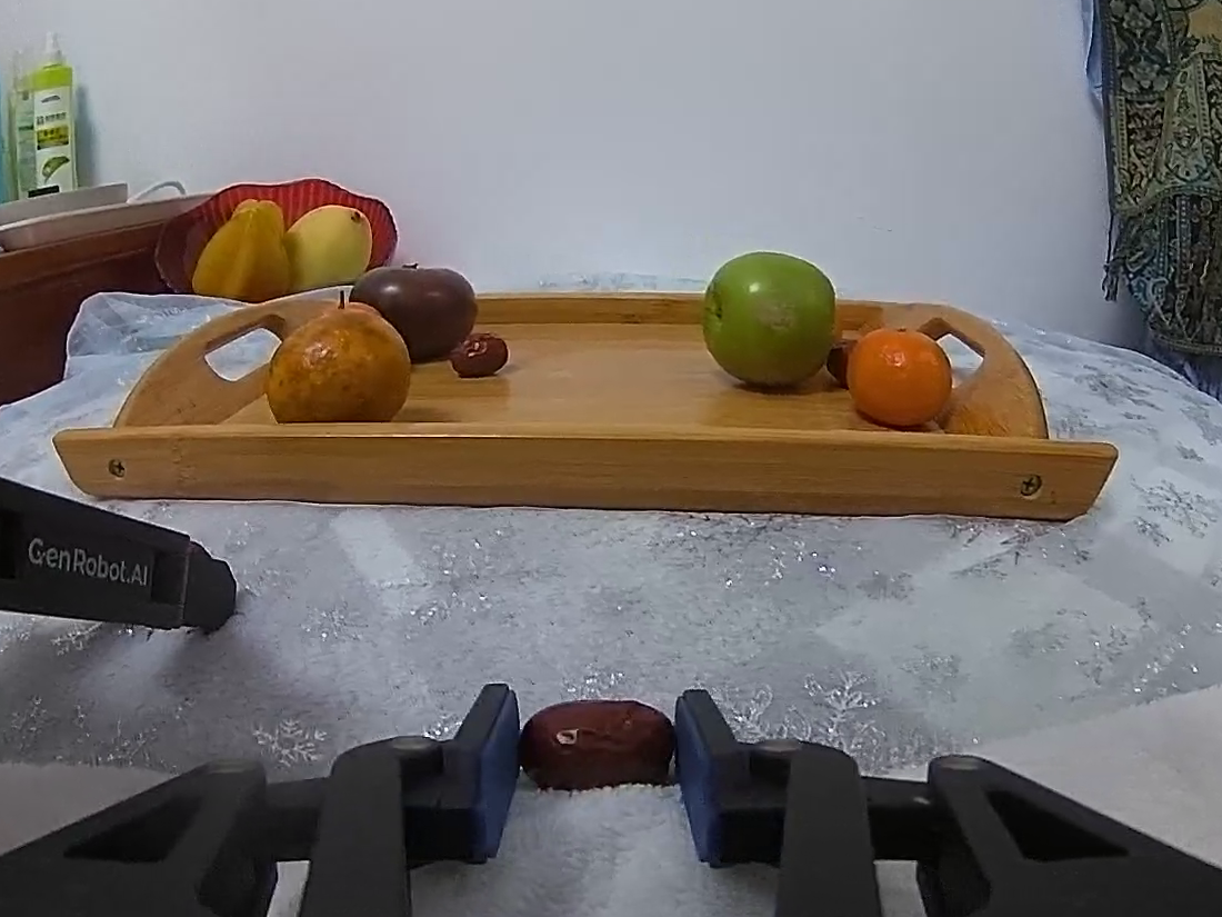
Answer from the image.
**Suppose the robot spins its wrist half a turn around the camera's viewing axis. Would the dark purple fruit at (433, 306) then appear left or right of the green apple?
a: left
b: right**
b: right

**Scanning the image column by column from right to left, which do you reach first, the dark purple fruit at (433, 306) or the green apple?
a: the green apple
b: the dark purple fruit**
a: the green apple

